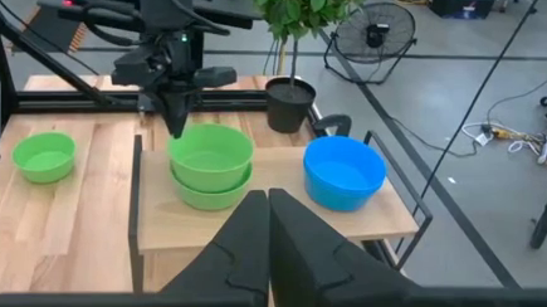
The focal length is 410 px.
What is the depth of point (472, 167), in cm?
226.0
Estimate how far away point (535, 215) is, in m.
2.00
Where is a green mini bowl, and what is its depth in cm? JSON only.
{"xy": [205, 201], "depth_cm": 55.4}
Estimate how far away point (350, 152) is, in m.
0.63
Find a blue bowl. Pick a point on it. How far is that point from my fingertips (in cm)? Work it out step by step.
Where the fingertips would meet: at (268, 206), depth: about 10.9 cm
Blue bowl: at (346, 167), depth: about 62.8 cm
Ahead = object depth - fingertip depth = 62.8 - 10.9 = 51.9 cm
Right of the fingertips: about 17.0 cm
Down from the fingertips: about 2.9 cm
Straight-line distance = sqrt(ahead^2 + right^2 + down^2) = sqrt(51.9^2 + 17.0^2 + 2.9^2) = 54.7 cm
